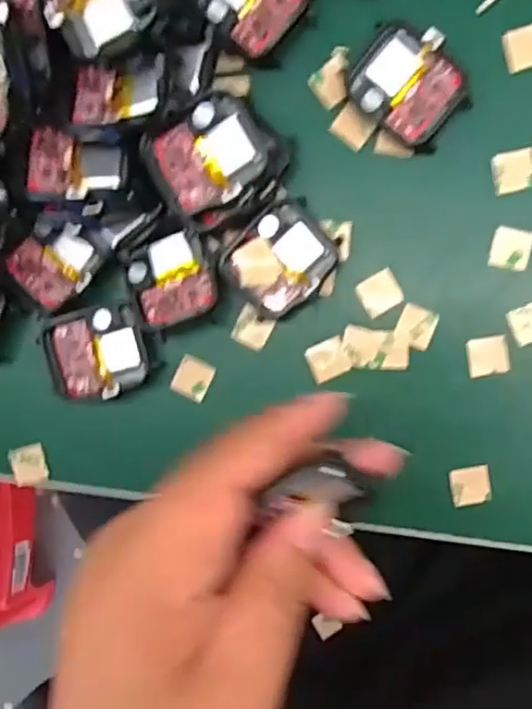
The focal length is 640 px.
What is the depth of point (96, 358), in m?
0.271
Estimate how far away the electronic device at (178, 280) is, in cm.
26.8
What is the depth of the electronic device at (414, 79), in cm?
25.6
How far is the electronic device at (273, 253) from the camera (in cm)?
26.7
